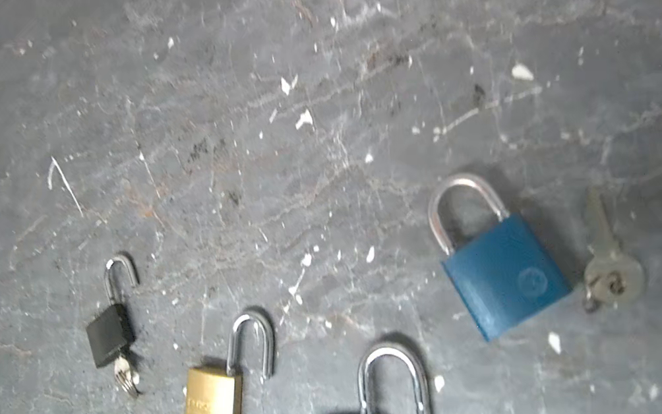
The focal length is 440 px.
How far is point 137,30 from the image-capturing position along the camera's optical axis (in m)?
0.33

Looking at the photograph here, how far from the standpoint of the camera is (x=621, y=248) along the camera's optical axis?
0.17m

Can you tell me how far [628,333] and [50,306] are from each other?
0.38 metres

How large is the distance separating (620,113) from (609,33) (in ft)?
0.10

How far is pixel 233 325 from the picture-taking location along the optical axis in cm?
25.6

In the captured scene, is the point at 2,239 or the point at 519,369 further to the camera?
the point at 2,239

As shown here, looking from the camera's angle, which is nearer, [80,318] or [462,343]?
[462,343]

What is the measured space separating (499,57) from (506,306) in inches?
4.01

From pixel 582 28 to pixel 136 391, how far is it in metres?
0.31

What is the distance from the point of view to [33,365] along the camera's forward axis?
0.35 metres

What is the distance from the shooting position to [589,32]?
180 mm

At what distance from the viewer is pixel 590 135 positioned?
17.6cm

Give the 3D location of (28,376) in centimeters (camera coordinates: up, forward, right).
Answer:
(-12.9, 35.7, -24.6)

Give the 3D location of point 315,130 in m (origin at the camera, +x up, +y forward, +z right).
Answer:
(0.039, 0.241, -0.009)

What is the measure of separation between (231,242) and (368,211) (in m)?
0.09

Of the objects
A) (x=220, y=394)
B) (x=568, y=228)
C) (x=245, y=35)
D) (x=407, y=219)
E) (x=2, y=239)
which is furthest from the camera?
(x=2, y=239)

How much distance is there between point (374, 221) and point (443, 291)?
0.04 metres

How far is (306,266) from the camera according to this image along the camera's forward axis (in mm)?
236

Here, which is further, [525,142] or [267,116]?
[267,116]

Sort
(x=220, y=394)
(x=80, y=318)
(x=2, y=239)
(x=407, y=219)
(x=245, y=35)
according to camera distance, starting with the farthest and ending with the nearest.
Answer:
(x=2, y=239)
(x=80, y=318)
(x=245, y=35)
(x=220, y=394)
(x=407, y=219)

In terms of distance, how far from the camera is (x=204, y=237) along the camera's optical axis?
27.5 centimetres

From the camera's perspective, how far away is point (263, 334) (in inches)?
9.66

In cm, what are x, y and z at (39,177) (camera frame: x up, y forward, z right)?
(2.4, 38.0, -25.3)
